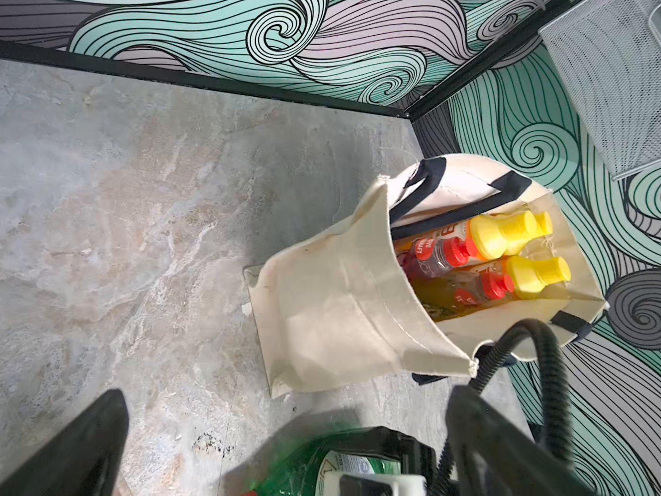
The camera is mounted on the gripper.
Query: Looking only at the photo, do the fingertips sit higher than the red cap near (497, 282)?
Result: no
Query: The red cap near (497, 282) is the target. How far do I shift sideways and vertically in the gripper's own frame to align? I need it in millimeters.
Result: 247 mm right, 146 mm down
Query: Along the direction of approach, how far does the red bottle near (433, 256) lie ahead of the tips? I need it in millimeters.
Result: 244 mm
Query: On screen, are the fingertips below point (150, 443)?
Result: no
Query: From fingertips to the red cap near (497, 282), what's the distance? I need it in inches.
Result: 14.7 in
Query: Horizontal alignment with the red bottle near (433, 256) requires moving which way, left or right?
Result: right
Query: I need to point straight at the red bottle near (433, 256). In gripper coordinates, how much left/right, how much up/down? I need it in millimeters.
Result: 168 mm right, 116 mm down
